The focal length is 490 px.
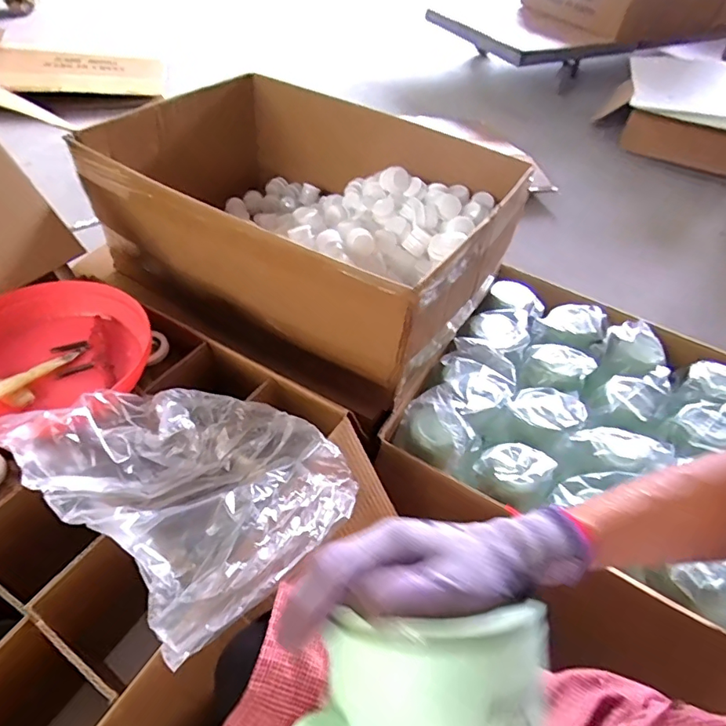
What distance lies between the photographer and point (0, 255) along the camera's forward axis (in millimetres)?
677

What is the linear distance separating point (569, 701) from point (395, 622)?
0.289m

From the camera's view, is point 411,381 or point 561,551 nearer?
point 561,551

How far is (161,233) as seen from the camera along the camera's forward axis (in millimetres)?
713

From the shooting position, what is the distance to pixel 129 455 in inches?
18.08

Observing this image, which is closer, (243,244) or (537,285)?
(243,244)

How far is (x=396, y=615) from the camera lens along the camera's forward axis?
249 mm

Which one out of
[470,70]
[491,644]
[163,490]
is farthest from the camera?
[470,70]

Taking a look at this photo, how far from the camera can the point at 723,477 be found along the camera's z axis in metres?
0.330

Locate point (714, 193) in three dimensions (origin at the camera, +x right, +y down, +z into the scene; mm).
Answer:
(1551, -749, 2168)

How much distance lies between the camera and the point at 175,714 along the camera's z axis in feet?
1.289

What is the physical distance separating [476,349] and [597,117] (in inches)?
79.61

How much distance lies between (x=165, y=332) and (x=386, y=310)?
31.1 centimetres

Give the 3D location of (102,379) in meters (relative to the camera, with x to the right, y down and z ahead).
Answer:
(-0.301, 0.019, 0.568)

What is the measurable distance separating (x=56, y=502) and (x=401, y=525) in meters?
0.332

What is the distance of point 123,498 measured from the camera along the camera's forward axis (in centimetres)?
46.5

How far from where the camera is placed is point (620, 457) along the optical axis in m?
0.733

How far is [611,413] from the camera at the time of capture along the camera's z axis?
2.590 ft

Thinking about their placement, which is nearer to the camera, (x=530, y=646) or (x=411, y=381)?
(x=530, y=646)

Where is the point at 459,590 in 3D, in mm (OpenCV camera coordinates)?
(51, 120, 258)

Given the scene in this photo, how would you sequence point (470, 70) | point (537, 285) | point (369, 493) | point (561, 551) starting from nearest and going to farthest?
point (561, 551)
point (369, 493)
point (537, 285)
point (470, 70)

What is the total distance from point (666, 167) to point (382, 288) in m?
2.187

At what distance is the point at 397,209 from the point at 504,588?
66.4 cm
